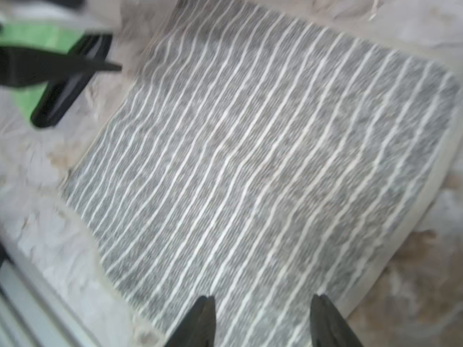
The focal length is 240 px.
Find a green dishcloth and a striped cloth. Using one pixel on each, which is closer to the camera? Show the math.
Green dishcloth: at (49, 37), depth ≈ 27.1 cm
Striped cloth: at (244, 187), depth ≈ 17.6 cm
Compare the depths: 17.6 < 27.1
Closer to the camera: striped cloth
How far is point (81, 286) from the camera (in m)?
0.217
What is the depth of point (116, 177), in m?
0.224
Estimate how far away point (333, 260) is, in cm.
14.7
